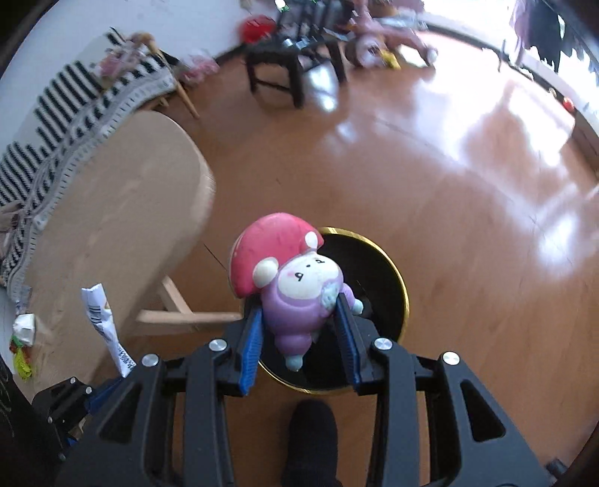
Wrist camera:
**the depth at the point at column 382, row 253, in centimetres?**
31.5cm

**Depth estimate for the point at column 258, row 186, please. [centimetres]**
74.4cm

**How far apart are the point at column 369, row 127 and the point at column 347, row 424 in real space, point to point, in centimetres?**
96.7cm

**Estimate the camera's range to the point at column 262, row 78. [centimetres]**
113.4cm

